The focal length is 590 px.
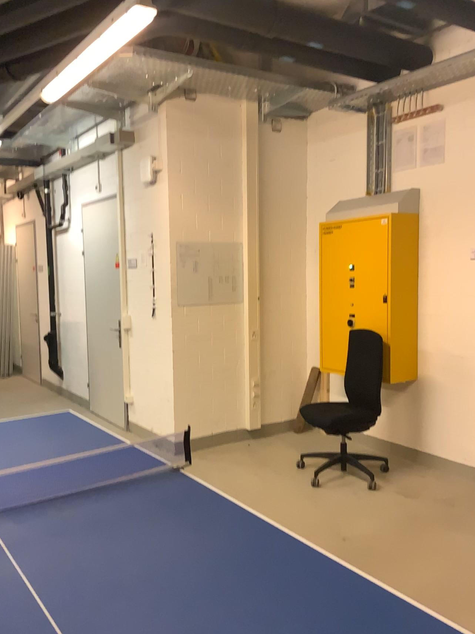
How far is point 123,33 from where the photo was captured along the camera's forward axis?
2945mm

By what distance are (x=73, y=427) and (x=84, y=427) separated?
0.07m

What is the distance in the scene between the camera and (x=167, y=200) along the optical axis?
4.87 metres

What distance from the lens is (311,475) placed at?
4554mm

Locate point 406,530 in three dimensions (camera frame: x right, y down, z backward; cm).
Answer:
(102, 129, -357)

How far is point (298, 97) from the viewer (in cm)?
492

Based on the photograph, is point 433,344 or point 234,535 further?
point 433,344

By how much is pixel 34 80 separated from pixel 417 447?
3960 millimetres

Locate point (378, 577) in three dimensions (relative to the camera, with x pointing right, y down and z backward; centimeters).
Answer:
(72, 133, -301)

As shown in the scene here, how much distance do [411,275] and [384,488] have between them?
5.37 ft

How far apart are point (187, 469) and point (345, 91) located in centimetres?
328

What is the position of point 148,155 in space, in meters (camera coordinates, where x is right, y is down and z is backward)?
(-0.74, -1.34, -4.91)

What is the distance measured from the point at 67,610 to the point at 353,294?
3713 mm

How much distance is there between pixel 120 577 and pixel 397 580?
1.90 meters

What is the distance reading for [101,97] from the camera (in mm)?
4627

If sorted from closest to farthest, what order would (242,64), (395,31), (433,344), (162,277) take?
(395,31)
(242,64)
(433,344)
(162,277)

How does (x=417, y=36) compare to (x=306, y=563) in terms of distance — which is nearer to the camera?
(x=306, y=563)

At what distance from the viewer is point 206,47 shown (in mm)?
3843

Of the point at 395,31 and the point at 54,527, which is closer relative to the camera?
the point at 54,527

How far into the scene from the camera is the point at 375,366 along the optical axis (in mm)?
4458

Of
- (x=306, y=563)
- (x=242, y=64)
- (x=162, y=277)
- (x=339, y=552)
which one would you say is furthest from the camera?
(x=162, y=277)

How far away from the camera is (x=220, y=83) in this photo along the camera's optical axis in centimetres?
471

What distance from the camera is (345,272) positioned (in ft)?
15.7
